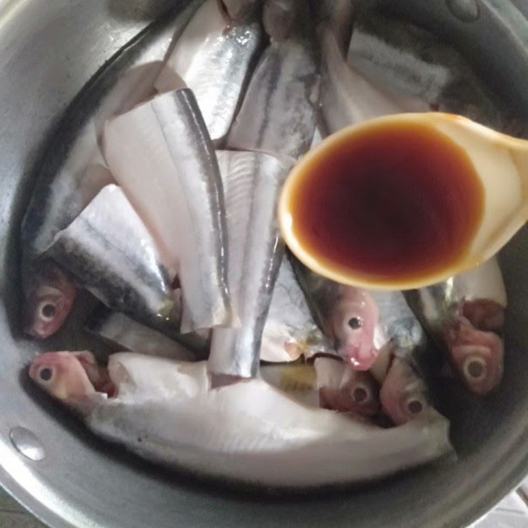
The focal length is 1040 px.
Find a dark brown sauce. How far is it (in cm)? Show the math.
Location: (389, 202)
Opposite edges: (292, 214), (482, 192)
Span in pixels = √((482 − 292)² + (214 − 192)²) = 191 px
True span ≈ 6.7 cm
Depth = focal length × true span ÷ span in pixels = 1040 × 6.7 ÷ 191 = 36.5 cm
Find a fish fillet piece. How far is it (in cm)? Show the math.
Location: (231, 425)
Opposite edges: (30, 375), (449, 451)
Span in pixels = √((449 − 30)² + (451 − 375)²) = 426 px
True span ≈ 15.0 cm
Depth = focal length × true span ÷ span in pixels = 1040 × 15.0 ÷ 426 = 36.6 cm
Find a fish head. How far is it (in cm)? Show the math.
Location: (356, 329)
Opposite edges: (354, 288), (358, 369)
Span in pixels = √((358 − 354)² + (369 − 288)²) = 81 px
True span ≈ 2.9 cm
Depth = focal length × true span ÷ span in pixels = 1040 × 2.9 ÷ 81 = 37.2 cm
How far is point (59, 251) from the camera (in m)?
0.371
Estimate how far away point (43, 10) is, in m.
0.357
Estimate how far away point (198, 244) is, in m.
0.364
